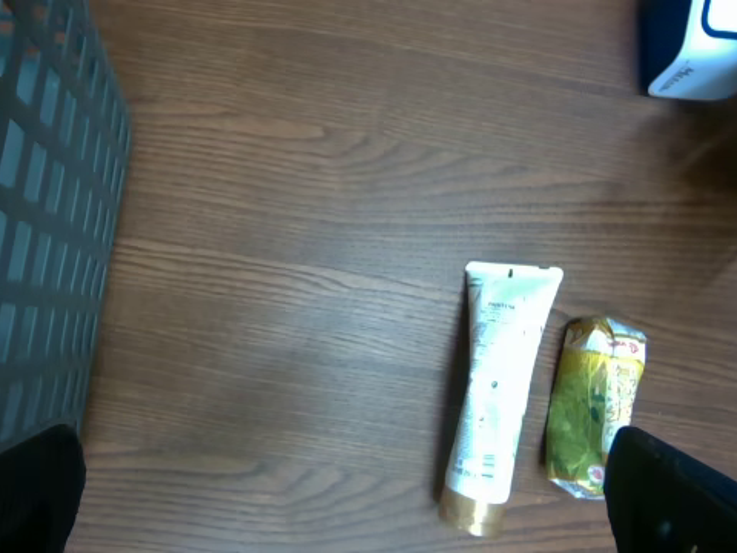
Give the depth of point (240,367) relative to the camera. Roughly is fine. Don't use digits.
Three hundred ninety-seven millimetres.
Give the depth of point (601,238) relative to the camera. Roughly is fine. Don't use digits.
Four hundred sixty-six millimetres.
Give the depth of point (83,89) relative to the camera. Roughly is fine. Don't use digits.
Two hundred fifty-nine millimetres.
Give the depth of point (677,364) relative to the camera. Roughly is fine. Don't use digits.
Four hundred sixty-four millimetres.
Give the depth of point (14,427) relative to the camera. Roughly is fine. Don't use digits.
Two hundred twenty-four millimetres.
